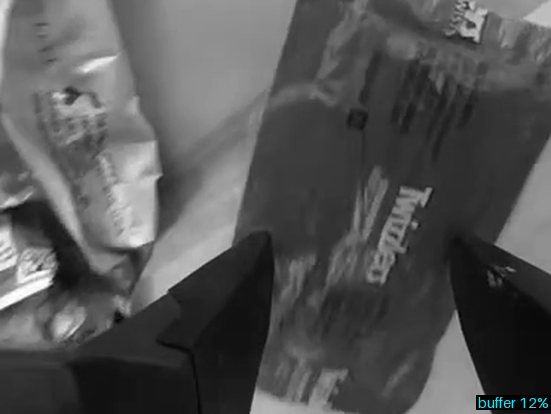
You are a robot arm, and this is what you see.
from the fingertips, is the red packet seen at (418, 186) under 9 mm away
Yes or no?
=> No.
